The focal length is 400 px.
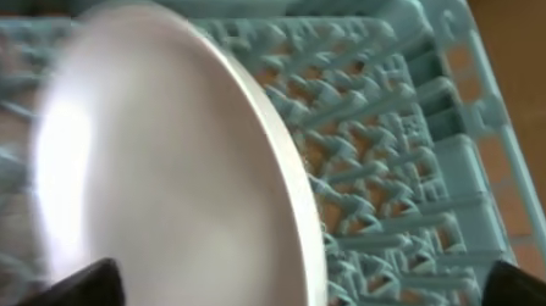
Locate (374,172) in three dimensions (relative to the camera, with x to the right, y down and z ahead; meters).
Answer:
(0.093, 0.018, 0.358)

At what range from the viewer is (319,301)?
0.11 meters

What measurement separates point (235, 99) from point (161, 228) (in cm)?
8.7

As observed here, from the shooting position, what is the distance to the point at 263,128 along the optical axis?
4.45 inches

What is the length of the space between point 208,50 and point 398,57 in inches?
12.35

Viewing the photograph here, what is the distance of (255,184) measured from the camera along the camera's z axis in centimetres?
13.3

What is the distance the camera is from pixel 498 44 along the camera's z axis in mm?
507

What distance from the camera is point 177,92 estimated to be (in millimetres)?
158

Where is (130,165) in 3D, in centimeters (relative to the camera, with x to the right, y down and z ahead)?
(-6.6, 0.5, 19.0)

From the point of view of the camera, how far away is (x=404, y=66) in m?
0.40

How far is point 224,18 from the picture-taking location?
0.980ft

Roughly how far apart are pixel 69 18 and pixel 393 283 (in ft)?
1.05

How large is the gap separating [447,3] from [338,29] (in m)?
0.12

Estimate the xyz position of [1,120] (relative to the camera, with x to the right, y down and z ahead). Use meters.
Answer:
(-0.156, -0.019, 0.239)

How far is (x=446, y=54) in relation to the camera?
384 mm

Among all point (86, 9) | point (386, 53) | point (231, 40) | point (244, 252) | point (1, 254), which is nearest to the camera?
point (244, 252)

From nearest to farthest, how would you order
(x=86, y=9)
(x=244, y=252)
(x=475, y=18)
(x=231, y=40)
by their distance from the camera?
(x=244, y=252), (x=86, y=9), (x=231, y=40), (x=475, y=18)

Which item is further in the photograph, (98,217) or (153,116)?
(98,217)

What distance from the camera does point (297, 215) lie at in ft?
0.36

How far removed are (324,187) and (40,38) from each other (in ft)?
0.75

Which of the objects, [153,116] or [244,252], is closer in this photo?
[244,252]

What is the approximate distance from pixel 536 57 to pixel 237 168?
49.4 centimetres

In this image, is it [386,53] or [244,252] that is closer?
[244,252]
